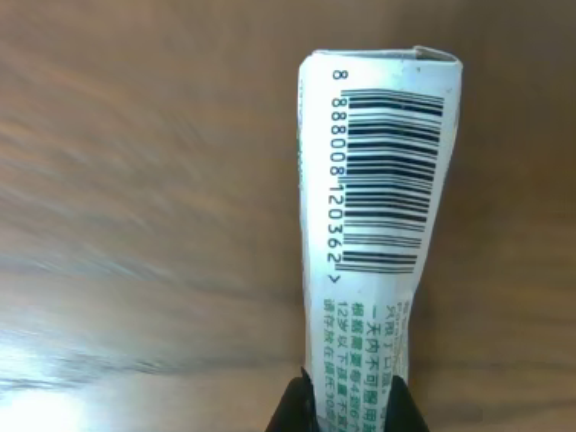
Kindly provide the distance between the spot at (x=141, y=55) and the thin white pack at (x=378, y=193). In centimetres, please. Leave out the unit.

9.3

In this picture, how far from the camera is the thin white pack at (x=378, y=193)? In centimetres, please. Leave out the unit.

7.3

depth from camera for the spot at (x=113, y=112)
In centimetres, please. Leave out the unit.

13.9

What's the depth to the spot at (x=141, y=55)? In centimetres, please. Leave out the unit.

13.9

What's the length of the vector from the spot at (x=436, y=98) to the spot at (x=113, y=112)? In centimetres, please. Leave out the unit.

9.7

Do you think the spot at (x=101, y=72) or the spot at (x=436, y=98) is closer to the camera?

spot at (x=436, y=98)

